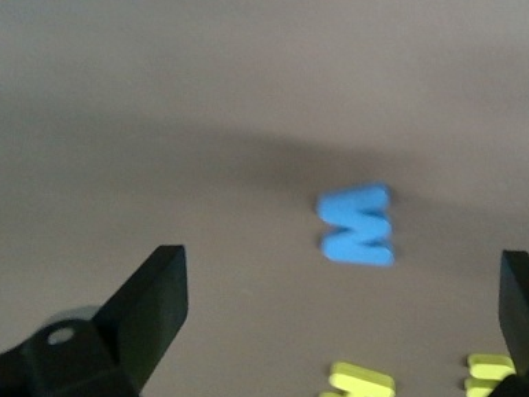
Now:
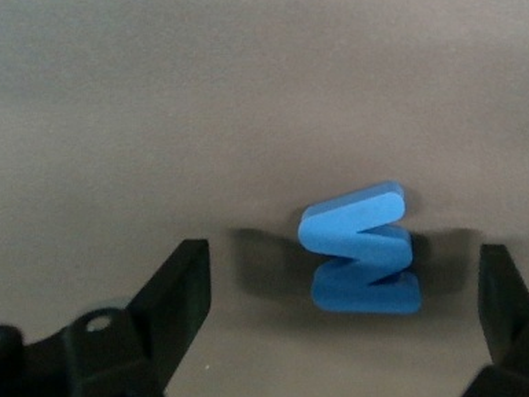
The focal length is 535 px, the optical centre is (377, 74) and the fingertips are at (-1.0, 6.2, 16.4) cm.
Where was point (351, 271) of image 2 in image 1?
[348, 235]
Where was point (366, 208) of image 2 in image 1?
[360, 197]
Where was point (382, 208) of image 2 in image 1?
[372, 198]
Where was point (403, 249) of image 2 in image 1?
[385, 225]
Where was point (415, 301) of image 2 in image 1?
[390, 258]
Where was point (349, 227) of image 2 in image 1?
[348, 208]
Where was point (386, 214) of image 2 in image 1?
[375, 202]
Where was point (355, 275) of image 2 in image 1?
[351, 238]
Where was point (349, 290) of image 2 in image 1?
[346, 247]
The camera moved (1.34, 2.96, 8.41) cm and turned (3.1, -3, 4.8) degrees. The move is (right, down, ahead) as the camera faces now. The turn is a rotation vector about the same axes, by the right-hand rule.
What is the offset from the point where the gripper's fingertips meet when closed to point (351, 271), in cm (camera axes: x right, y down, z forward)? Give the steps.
In image 1: (348, 235)
Lens distortion: small
With the camera's turn undone = (348, 235) rotated by (-3.1, 3, -4.8) degrees = (391, 268)
Disparity in x = 391 - 351 = 40 px
Pixels from centre = 391 - 377 = 14 px
Depth = (focal length × move right - pixels from centre × move ahead) / disparity = (535 × 1.34 - 14 × 8.41) / 40 = (716.9 - 117.74) / 40 = 599.16 / 40 = 15.0 cm
Right of the camera = (x - centre x) × depth / focal length = (351 - 377) × 15.0 / 535 = -0.7 cm
Down from the camera = (y - centre y) × depth / focal length = (271 - 74) × 15.0 / 535 = 5.5 cm
Offset = (right, down, depth) - fingertips = (-0.7, 5.5, 15.0) - (-1.0, 6.2, 16.4) = (0.3, -0.7, -1.4) cm
If I closed now, would that point be between the fingertips? yes
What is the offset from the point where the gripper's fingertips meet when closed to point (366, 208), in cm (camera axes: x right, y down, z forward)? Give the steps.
In image 1: (360, 197)
Lens distortion: small
With the camera's turn undone = (360, 197) rotated by (-3.1, 3, -4.8) degrees = (400, 228)
Disparity in x = 400 - 366 = 34 px
Pixels from centre = 400 - 377 = 23 px
Depth = (focal length × move right - pixels from centre × move ahead) / disparity = (535 × 1.34 - 23 × 8.41) / 34 = (716.9 - 193.43) / 34 = 523.47 / 34 = 15.4 cm
Right of the camera = (x - centre x) × depth / focal length = (366 - 377) × 15.4 / 535 = -0.3 cm
Down from the camera = (y - centre y) × depth / focal length = (208 - 74) × 15.4 / 535 = 3.9 cm
Offset = (right, down, depth) - fingertips = (-0.3, 3.9, 15.4) - (-1.0, 6.2, 16.4) = (0.7, -2.3, -1.0) cm
If I closed now, would that point be between the fingertips? no
